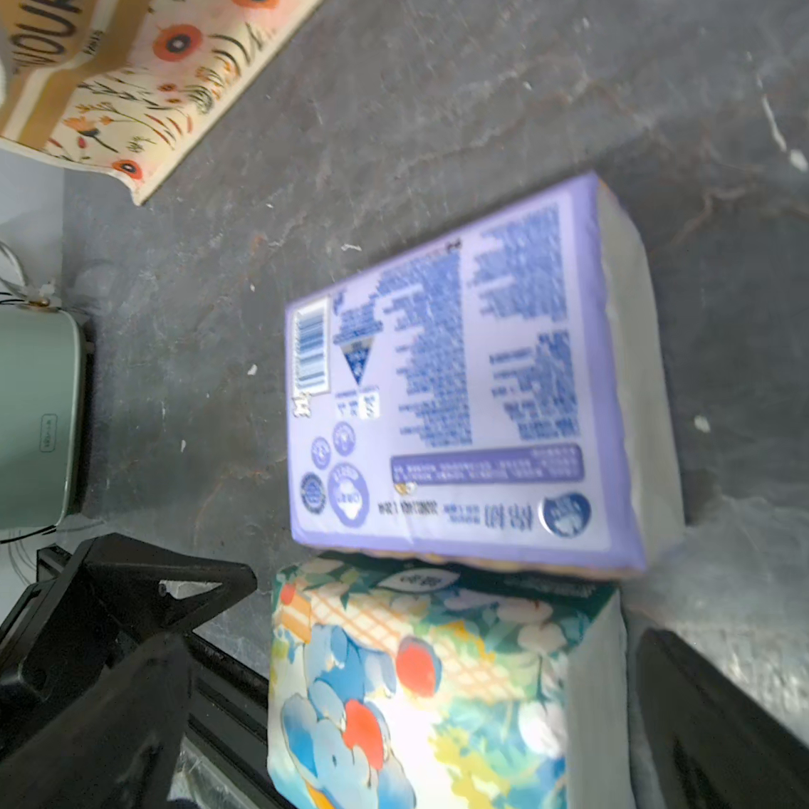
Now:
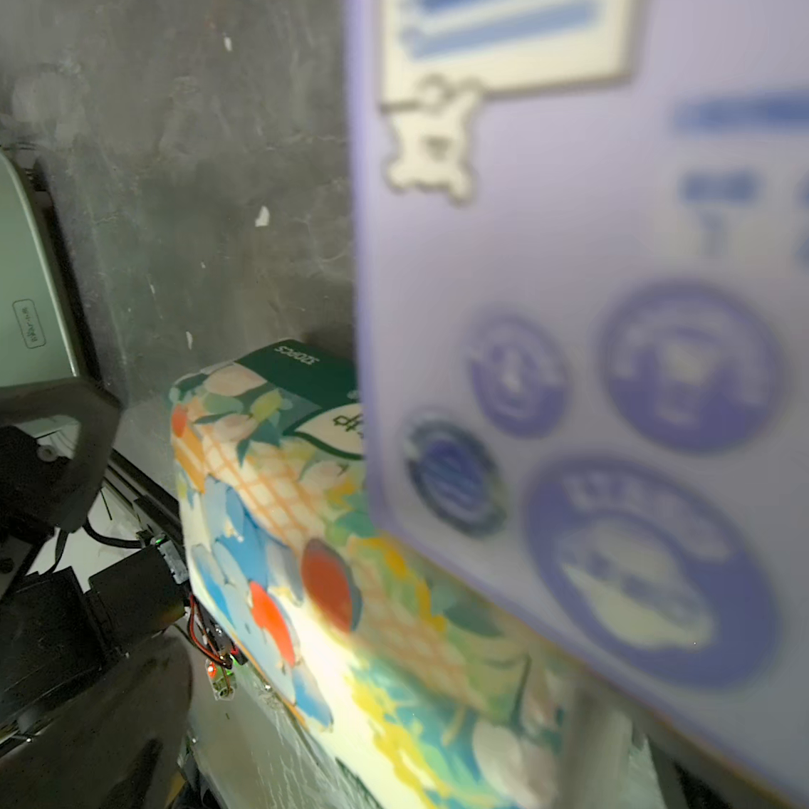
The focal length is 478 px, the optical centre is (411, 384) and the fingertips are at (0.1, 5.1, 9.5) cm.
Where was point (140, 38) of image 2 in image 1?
[203, 273]
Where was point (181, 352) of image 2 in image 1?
[174, 455]
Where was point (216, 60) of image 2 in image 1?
[244, 293]
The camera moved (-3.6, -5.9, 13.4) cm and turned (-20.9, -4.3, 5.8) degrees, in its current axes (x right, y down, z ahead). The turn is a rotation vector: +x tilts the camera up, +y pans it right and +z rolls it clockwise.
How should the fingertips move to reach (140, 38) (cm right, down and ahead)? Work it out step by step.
In image 1: (203, 273)
Lens distortion: small, but non-square pixels can throw off triangulation
Depth ≈ 20.8 cm
Right of the camera ≈ -11.8 cm
Down from the camera ≈ -14.1 cm
Offset = (right, down, depth) − fingertips = (-11.8, -14.1, 20.8) − (0.1, 5.1, 9.5) = (-11.9, -19.2, 11.3) cm
Would the fingertips close on that exact spot? no
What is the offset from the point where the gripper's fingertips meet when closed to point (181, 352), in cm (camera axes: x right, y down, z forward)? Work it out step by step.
In image 1: (174, 455)
Lens distortion: small, but non-square pixels can throw off triangulation
Depth ≈ 28.5 cm
Right of the camera = (x − centre x) × depth / focal length = (181 − 411) × 28.5 / 478 = -13.7 cm
Down from the camera = (y − centre y) × depth / focal length = (352 − 384) × 28.5 / 478 = -1.9 cm
Offset = (right, down, depth) − fingertips = (-13.7, -1.9, 28.5) − (0.1, 5.1, 9.5) = (-13.8, -7.0, 19.0) cm
Would the fingertips close on that exact spot? no
